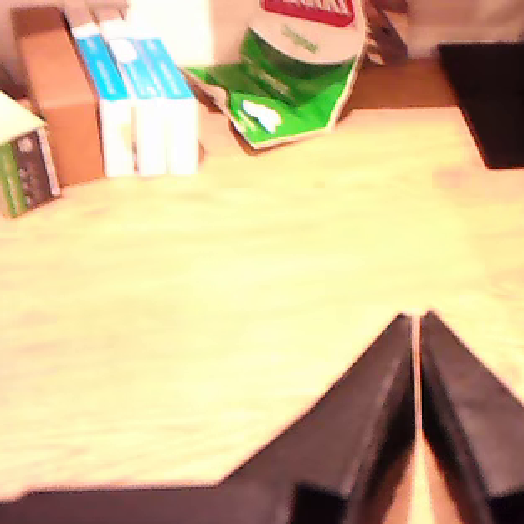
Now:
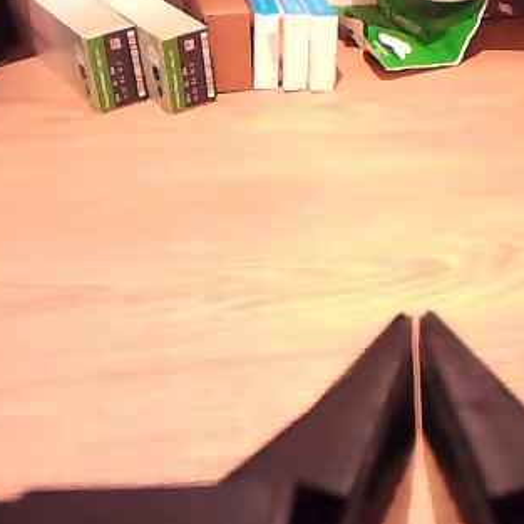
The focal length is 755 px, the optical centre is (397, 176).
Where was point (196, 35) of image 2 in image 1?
[33, 134]
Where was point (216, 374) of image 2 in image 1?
out of view
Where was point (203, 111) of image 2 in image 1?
[46, 212]
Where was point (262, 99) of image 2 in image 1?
[115, 191]
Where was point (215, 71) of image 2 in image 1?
[58, 164]
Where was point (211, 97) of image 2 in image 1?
[56, 194]
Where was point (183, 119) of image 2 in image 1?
[23, 226]
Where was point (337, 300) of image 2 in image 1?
[208, 461]
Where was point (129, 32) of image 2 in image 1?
out of view
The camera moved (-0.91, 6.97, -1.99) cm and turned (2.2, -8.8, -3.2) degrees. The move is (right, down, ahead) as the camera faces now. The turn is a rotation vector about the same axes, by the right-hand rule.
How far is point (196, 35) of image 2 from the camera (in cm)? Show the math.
Match in image 1: (33, 134)
Lens distortion: small
Without the rotation = (33, 134) rotated by (-2.2, 8.8, 3.2) degrees = (169, 149)
Disparity in y = 149 - 35 = 114 px
Pixels from centre = 149 - 176 = -27 px
Depth = (focal length * move down - pixels from centre * move ahead) / disparity = (755 * 6.97 - (-27) * (-1.99)) / 114 = (5262.35 - 53.73) / 114 = 5208.62 / 114 = 45.7 cm
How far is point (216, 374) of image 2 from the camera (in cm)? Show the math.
Match in image 1: out of view, so can't triangulate
Estimated depth: about 29.3 cm
